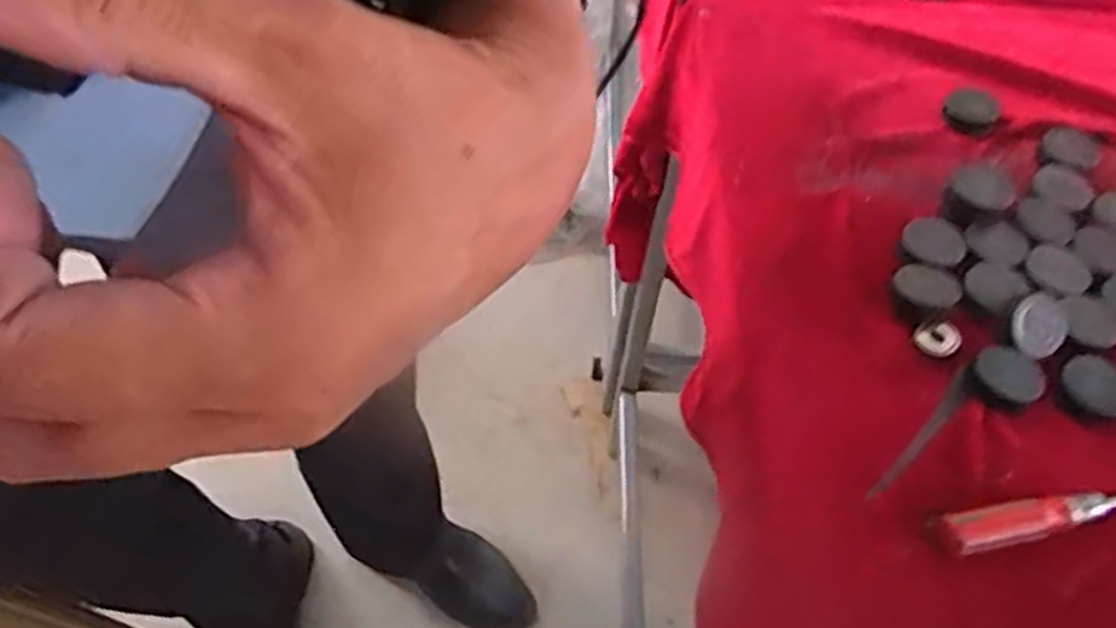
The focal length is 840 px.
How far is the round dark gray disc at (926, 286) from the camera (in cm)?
43.9
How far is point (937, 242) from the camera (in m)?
0.452
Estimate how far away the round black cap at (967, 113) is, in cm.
52.4
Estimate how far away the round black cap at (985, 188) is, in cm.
47.2
